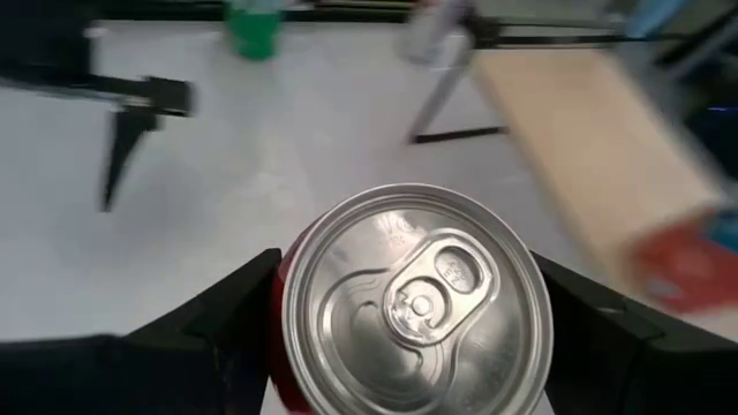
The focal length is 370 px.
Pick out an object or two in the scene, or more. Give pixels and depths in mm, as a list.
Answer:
- red can (412,301): 77 mm

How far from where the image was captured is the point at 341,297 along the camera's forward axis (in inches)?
3.00

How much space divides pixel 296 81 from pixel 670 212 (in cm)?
42.4

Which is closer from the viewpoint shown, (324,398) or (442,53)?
(324,398)

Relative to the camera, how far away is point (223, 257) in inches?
13.78

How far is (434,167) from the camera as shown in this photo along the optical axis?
0.470m

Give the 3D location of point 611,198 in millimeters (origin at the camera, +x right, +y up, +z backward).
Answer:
(206, 7, -313)

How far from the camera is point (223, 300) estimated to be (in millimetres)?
72

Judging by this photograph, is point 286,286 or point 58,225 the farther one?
point 58,225

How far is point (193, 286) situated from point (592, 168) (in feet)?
1.204

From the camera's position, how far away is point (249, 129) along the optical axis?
0.426 m

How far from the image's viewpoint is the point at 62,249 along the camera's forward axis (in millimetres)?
318

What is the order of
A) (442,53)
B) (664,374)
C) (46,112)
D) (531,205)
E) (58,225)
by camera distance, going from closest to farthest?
(664,374) < (58,225) < (46,112) < (531,205) < (442,53)

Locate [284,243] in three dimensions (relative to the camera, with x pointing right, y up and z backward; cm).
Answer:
(-8.3, -3.6, -37.2)

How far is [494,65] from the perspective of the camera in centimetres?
35.6

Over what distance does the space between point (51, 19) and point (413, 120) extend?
384mm

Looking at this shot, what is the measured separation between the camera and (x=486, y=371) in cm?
7.4

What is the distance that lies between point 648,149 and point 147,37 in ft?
1.875
